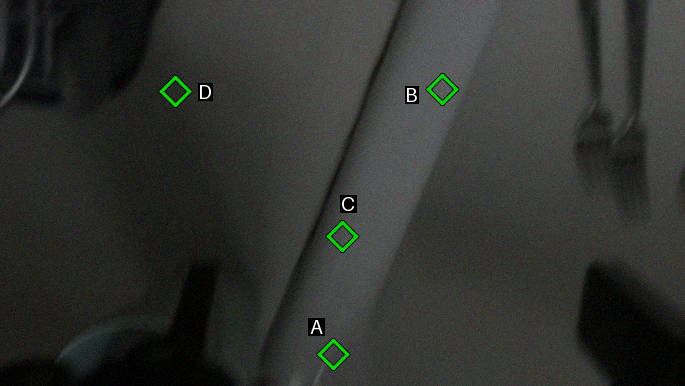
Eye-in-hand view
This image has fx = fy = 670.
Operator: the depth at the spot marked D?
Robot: approximately 35.2 centimeters
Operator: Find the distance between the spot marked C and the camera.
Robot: approximately 36.6 centimeters
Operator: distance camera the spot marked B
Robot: approximately 35.0 centimeters
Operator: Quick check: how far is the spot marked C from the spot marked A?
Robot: approximately 7.1 centimeters
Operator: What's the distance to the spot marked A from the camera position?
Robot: approximately 38.2 centimeters
